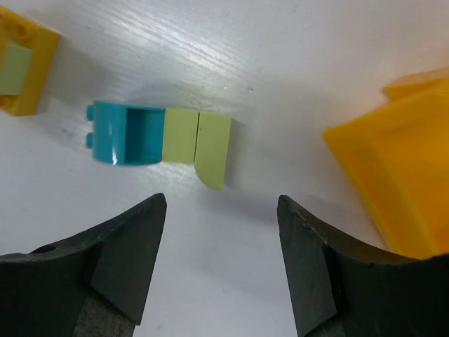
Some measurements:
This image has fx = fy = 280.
Seen from the wrist camera, should the robot steer its gripper left or right to approach the yellow lego near (19, 29)? left
If I slice the image with a vertical cut through the gripper, which piece, left or right, would not contain the light green brick near (16, 60)? right
